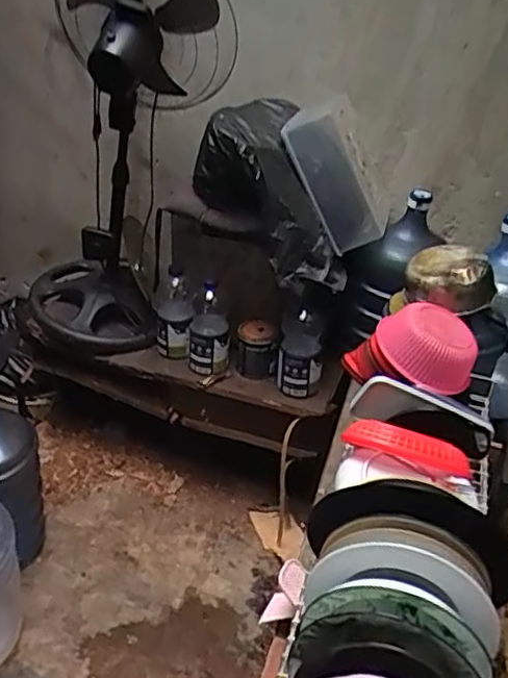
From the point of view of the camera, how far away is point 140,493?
6.151 feet

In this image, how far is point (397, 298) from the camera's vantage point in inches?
55.94

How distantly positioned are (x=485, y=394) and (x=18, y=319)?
59.10 inches

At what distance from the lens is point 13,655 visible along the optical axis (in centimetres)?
145.1

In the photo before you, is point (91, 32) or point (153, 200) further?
point (153, 200)

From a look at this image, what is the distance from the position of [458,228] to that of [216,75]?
77.9cm

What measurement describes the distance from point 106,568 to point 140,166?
3.536 ft

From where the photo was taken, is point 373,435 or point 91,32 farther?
point 91,32

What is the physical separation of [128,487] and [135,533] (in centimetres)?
16.1

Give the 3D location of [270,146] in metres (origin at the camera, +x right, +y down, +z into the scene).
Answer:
(0.036, -0.427, 1.419)

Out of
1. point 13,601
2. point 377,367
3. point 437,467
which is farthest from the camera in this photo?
point 13,601

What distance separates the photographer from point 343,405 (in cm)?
166.8

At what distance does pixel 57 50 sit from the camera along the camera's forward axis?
1660 millimetres

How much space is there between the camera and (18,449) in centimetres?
151.4

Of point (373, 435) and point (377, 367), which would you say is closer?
point (373, 435)

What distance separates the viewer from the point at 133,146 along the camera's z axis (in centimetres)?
174.7

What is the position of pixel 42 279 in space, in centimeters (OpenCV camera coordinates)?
(-64.2, -18.0, 192.3)

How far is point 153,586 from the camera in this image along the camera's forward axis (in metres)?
1.65

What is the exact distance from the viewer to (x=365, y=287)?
1627 millimetres

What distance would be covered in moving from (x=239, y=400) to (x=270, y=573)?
0.46 m

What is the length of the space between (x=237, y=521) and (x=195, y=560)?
0.601 ft

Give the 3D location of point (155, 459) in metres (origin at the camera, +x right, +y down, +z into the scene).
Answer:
(-0.309, 0.379, 2.022)

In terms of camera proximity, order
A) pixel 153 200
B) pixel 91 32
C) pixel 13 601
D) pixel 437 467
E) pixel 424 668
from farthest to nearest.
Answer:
1. pixel 153 200
2. pixel 13 601
3. pixel 91 32
4. pixel 437 467
5. pixel 424 668
